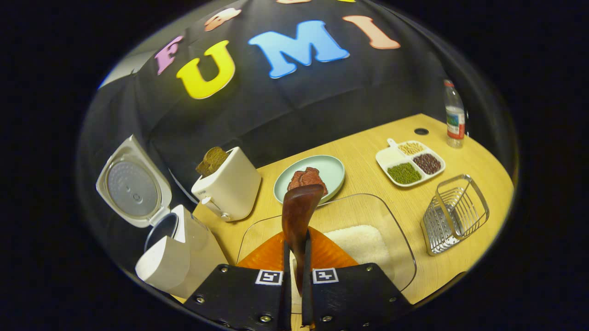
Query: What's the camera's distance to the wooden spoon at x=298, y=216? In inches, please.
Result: approx. 3.8 inches
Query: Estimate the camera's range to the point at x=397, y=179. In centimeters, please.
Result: approx. 28.6 centimeters
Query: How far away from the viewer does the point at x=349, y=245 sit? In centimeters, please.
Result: approx. 22.7 centimeters
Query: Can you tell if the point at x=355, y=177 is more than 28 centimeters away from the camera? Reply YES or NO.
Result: YES
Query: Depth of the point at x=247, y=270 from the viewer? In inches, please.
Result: approx. 2.5 inches
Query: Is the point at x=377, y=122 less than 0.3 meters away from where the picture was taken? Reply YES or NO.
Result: NO
